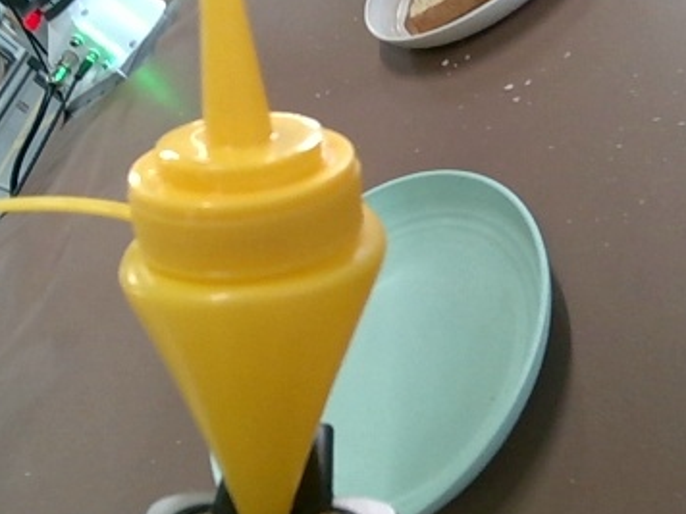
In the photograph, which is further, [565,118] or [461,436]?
[565,118]

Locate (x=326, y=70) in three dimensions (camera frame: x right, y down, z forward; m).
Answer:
(-0.014, -0.158, 0.620)

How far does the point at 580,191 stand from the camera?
355 millimetres

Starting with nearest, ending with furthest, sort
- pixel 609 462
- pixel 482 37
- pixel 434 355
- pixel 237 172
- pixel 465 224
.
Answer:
pixel 237 172 < pixel 609 462 < pixel 434 355 < pixel 465 224 < pixel 482 37

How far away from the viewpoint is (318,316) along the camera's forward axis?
0.116m

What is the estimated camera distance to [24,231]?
92.0 cm

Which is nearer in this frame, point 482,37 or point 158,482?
point 158,482

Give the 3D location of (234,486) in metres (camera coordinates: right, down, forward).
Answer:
(-0.018, 0.038, 0.127)

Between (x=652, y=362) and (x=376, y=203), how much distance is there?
18.1 cm

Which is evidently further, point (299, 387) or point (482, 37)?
point (482, 37)

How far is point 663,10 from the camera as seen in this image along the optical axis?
38.8cm

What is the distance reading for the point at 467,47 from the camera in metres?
0.496

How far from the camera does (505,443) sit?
0.305 metres

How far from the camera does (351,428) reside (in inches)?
14.04

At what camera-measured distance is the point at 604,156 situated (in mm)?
358

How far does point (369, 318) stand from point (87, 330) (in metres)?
0.331

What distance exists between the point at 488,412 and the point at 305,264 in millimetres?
211

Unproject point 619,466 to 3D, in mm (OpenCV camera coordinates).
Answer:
(98, 74, 270)

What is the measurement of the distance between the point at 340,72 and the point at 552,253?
12.34 inches

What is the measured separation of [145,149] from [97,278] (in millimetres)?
184

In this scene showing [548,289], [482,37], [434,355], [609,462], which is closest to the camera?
[609,462]

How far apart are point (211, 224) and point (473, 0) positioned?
43.9 cm

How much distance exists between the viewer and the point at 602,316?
1.012ft
